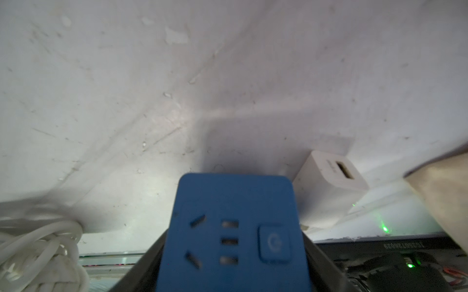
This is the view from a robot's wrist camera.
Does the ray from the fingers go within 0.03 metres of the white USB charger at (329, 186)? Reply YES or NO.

NO

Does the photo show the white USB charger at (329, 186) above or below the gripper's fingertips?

above

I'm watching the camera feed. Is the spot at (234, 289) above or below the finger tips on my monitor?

below

